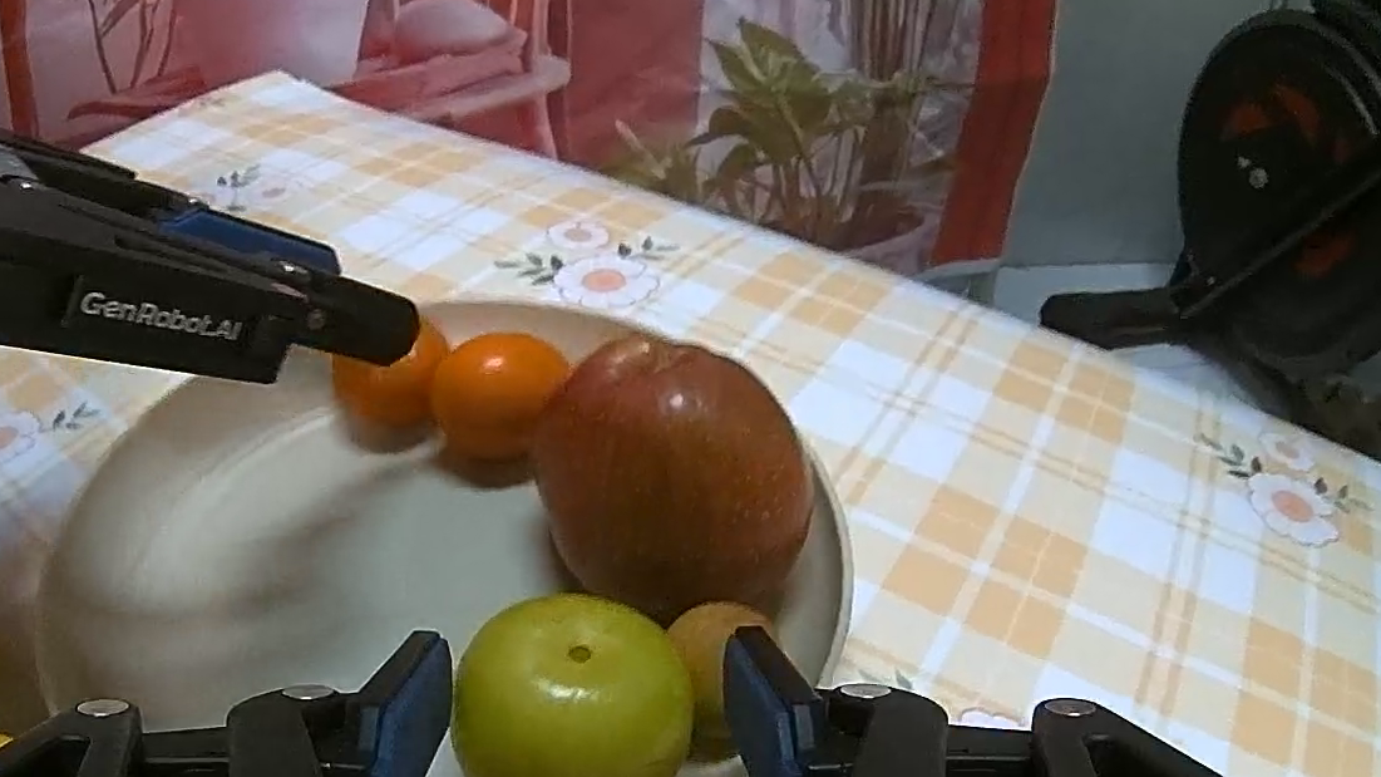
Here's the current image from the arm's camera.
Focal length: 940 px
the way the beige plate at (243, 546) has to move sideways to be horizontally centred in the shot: right.
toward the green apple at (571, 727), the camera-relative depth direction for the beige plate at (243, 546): closer
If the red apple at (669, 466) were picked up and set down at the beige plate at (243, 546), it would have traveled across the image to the left.
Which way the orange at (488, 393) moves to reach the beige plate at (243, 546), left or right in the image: left.
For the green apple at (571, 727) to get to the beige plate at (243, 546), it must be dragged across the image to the left.
